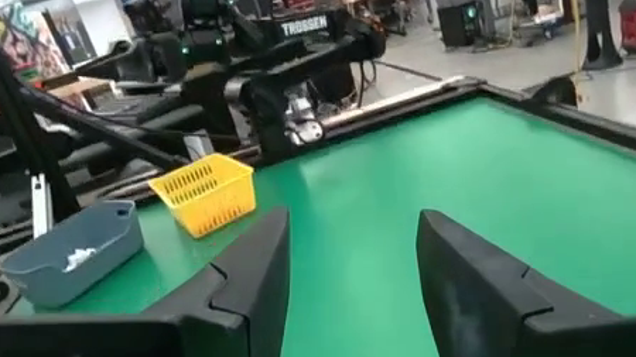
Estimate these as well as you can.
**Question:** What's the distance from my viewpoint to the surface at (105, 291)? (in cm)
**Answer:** Around 55.6 centimeters

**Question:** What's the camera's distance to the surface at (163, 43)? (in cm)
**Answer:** Around 58.3 centimeters

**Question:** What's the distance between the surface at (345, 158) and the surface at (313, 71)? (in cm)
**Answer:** Around 17.0 centimeters

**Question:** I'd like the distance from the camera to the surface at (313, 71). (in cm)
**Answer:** Around 77.6 centimeters

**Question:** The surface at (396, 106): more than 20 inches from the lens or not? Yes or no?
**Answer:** Yes

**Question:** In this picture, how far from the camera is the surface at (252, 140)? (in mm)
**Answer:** Around 822 millimeters

